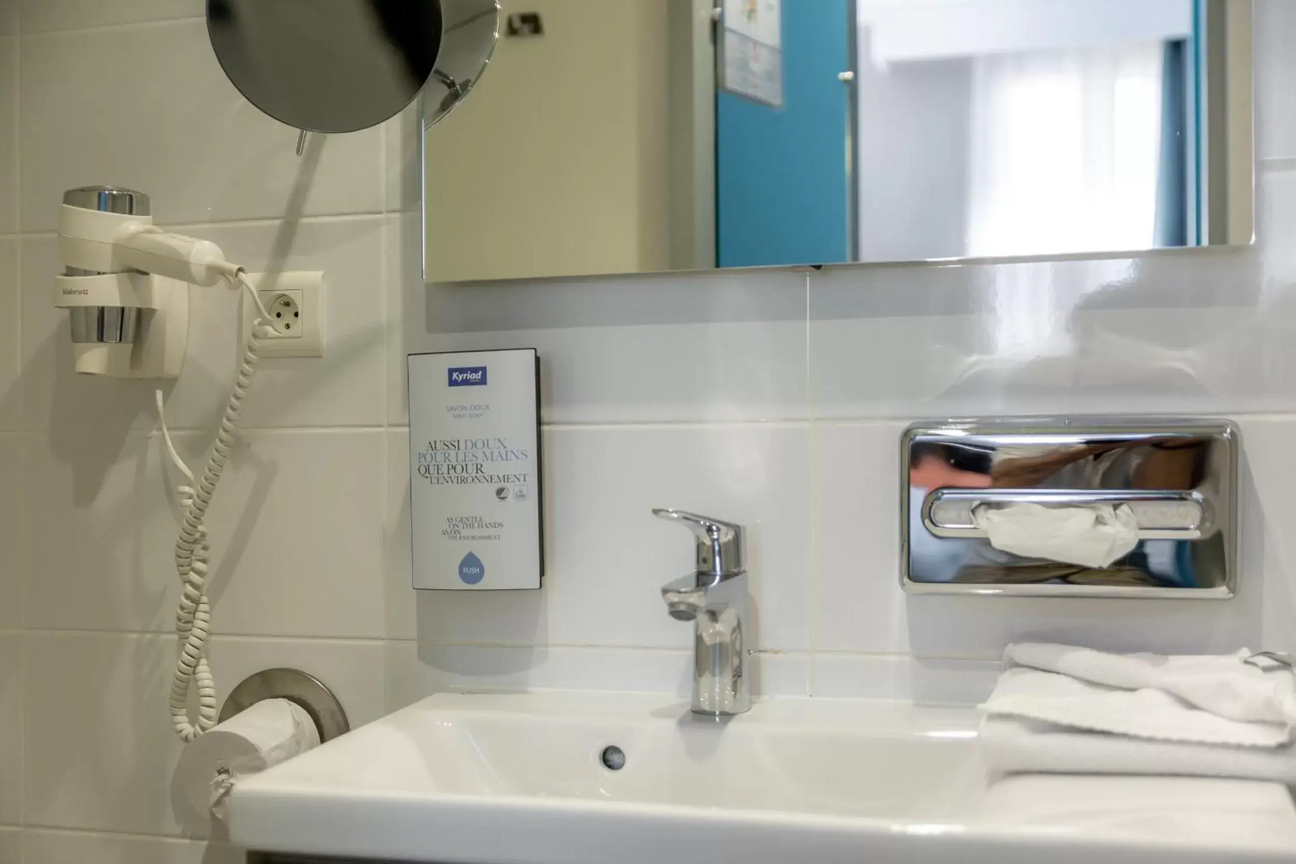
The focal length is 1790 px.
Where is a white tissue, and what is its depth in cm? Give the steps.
Position in the image: (1061, 531)
Edges: (976, 525), (1137, 536)
Size in the image = √((1137 − 976)² + (536 − 525)²) = 161 px
Physical size ≈ 12.6 cm
Depth = focal length × physical size / size in the image = 1790 × 12.6 / 161 = 140.1 cm
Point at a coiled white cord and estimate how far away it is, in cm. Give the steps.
Position in the image: (198, 538)
Edges: (179, 732), (241, 270)
Size in the image = √((241 − 179)² + (732 − 270)²) = 466 px
Physical size ≈ 40.1 cm
Depth = focal length × physical size / size in the image = 1790 × 40.1 / 466 = 154.0 cm
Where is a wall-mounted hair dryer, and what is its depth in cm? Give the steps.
Position in the image: (128, 284)
Edges: (102, 187), (153, 377)
Size in the image = √((153 − 102)² + (377 − 187)²) = 197 px
Physical size ≈ 17.0 cm
Depth = focal length × physical size / size in the image = 1790 × 17.0 / 197 = 154.5 cm
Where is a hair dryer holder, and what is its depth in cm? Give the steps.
Position in the image: (152, 324)
Edges: (55, 281), (184, 350)
Size in the image = √((184 − 55)² + (350 − 281)²) = 146 px
Physical size ≈ 12.9 cm
Depth = focal length × physical size / size in the image = 1790 × 12.9 / 146 = 158.2 cm
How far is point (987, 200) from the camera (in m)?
1.439
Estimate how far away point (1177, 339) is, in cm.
142.2
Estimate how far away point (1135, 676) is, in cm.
132.9
